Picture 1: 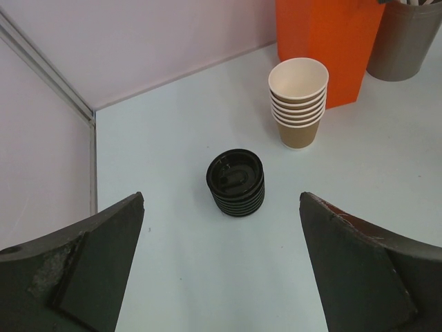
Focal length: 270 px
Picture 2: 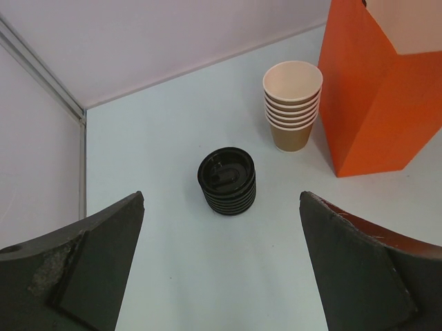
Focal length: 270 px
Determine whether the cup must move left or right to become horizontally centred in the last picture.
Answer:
left
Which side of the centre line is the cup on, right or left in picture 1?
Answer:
right
